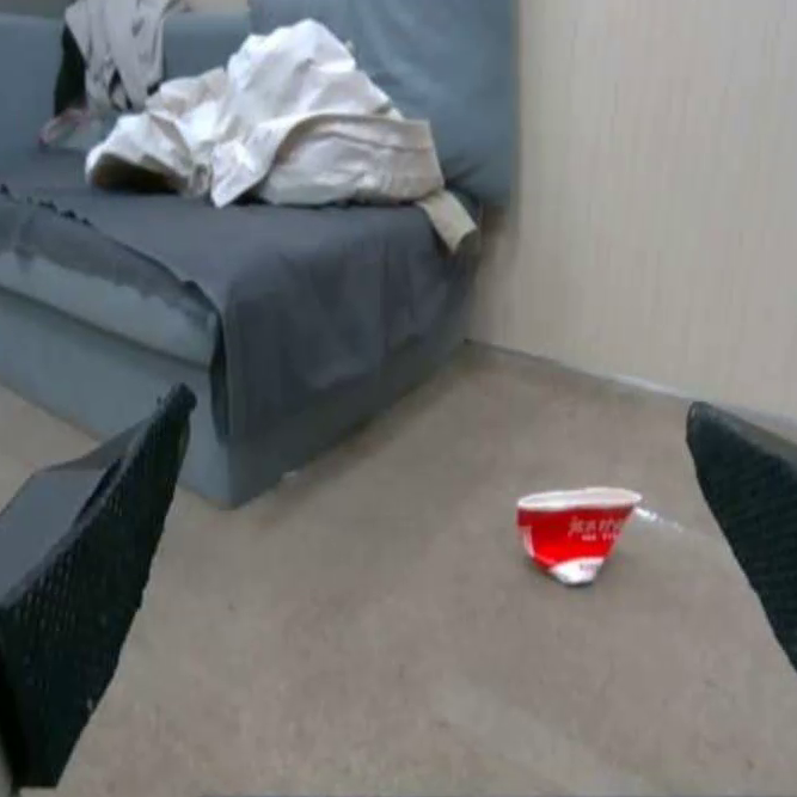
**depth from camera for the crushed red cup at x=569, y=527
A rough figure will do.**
~73 cm.

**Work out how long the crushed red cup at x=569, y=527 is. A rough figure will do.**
~13 cm.

